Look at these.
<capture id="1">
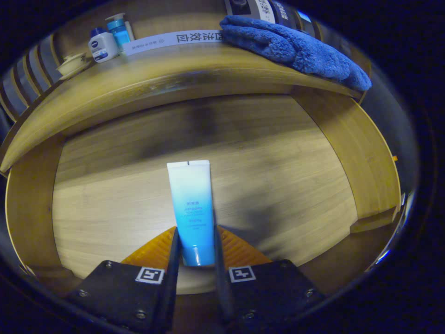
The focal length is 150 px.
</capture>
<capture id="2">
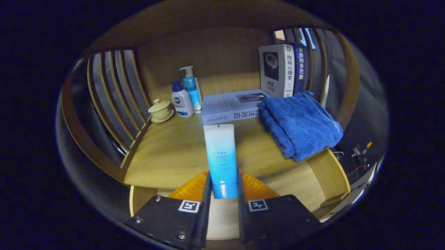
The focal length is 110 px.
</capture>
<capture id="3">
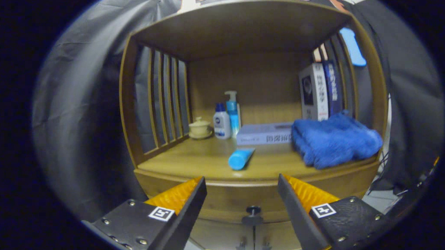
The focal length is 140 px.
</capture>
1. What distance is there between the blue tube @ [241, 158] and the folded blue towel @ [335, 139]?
The distance is about 0.165 m.
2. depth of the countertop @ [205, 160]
0.303 m from the camera.
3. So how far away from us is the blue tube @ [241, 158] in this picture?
The blue tube @ [241, 158] sits about 0.232 m away.
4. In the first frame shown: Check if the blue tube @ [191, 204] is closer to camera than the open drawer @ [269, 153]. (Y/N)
Y
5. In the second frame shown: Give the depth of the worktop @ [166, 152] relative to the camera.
Roughly 0.236 m from the viewpoint.
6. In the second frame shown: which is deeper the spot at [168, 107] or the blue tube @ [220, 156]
The spot at [168, 107].
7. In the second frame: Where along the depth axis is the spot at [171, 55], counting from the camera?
It's 0.274 m away.
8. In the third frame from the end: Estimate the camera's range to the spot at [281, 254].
It's roughly 0.134 m from the lens.
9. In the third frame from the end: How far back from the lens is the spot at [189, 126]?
Its depth is about 0.203 m.
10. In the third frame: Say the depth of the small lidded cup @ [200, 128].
Close to 0.482 m.
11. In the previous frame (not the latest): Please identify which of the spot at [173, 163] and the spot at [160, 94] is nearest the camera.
Should be the spot at [173, 163].
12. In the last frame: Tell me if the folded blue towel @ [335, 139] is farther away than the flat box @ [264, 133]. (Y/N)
N
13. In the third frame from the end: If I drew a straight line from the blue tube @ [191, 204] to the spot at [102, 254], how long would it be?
Somewhere around 0.147 m.
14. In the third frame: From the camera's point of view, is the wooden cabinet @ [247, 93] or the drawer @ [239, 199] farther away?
The farther one is the wooden cabinet.
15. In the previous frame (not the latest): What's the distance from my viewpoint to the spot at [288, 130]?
0.181 m from the camera.
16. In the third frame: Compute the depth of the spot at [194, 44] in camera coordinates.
I'd say 0.377 m.
